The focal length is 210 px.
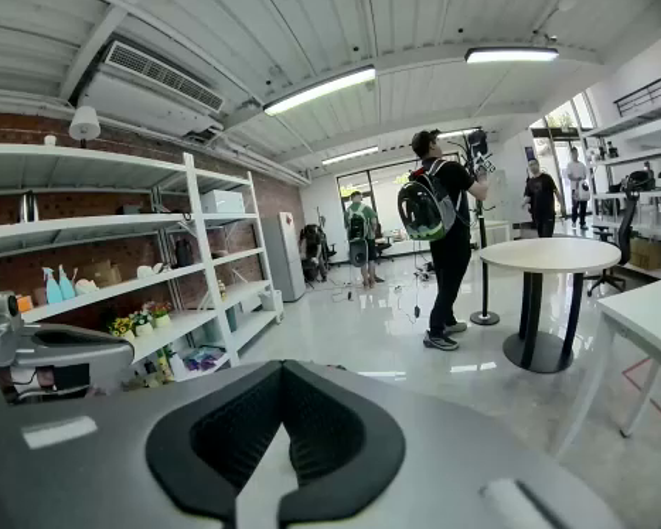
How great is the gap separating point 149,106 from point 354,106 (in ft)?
9.129

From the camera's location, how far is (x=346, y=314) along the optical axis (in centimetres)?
264.0

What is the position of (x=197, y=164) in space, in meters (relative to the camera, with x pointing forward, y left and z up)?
(2.320, 1.699, 1.340)

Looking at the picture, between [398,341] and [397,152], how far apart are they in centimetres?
509.8

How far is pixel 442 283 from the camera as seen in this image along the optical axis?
164.1cm

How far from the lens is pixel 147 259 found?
5.104 ft

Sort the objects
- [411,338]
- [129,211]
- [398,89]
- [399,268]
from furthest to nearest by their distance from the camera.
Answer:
[399,268], [398,89], [411,338], [129,211]

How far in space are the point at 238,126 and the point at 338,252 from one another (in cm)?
424.0

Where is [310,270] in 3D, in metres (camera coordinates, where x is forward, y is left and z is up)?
(4.564, 0.417, -0.136)

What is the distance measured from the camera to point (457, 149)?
4.984 metres

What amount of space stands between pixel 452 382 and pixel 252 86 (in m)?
3.231

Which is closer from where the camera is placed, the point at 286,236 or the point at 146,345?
the point at 146,345

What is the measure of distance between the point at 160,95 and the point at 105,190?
0.965 meters

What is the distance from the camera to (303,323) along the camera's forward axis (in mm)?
2562

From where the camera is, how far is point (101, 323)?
98.2 centimetres

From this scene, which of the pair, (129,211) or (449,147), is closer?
(129,211)

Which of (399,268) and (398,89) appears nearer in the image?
(398,89)

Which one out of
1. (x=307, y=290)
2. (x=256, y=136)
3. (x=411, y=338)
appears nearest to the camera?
(x=411, y=338)

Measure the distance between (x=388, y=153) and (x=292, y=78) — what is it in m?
3.981

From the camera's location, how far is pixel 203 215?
1.564 metres

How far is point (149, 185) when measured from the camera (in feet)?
4.842

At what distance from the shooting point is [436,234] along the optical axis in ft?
4.469

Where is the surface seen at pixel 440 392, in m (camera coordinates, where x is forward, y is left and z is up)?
(1.169, -0.699, -0.768)
